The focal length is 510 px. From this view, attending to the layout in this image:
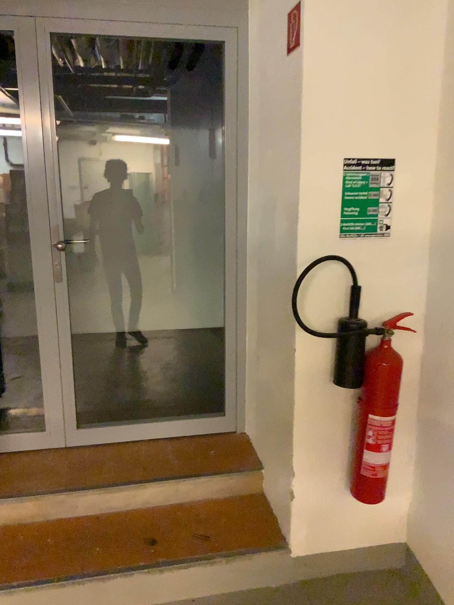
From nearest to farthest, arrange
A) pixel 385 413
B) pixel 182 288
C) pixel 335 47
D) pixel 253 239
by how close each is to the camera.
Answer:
pixel 335 47 → pixel 385 413 → pixel 253 239 → pixel 182 288

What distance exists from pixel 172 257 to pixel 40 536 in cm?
298

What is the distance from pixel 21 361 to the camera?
181 inches

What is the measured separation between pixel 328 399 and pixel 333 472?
0.32 meters

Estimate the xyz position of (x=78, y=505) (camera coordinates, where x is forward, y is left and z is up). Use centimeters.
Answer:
(223, 65, -93)

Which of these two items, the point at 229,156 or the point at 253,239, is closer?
the point at 253,239

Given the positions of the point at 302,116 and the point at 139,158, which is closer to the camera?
the point at 302,116

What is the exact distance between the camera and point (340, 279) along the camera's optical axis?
188 centimetres

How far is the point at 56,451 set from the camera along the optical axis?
8.32ft

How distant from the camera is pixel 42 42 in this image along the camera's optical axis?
7.32ft

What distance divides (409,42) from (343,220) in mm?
645

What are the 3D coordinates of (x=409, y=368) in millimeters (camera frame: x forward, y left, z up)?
(2010, -728, -290)

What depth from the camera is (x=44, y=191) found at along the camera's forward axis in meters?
2.36

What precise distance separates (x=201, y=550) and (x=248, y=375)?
0.86m

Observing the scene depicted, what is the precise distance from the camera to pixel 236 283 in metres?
2.60

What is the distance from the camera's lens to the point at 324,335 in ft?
6.20

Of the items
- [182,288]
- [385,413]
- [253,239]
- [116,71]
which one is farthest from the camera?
[182,288]

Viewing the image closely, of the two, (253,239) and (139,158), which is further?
(139,158)

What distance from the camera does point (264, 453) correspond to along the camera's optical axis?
7.60 feet

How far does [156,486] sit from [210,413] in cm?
58

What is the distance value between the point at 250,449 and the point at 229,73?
1871 millimetres

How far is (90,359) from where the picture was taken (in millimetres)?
4219

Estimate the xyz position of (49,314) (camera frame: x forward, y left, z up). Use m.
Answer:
(2.50, 0.87, -0.09)
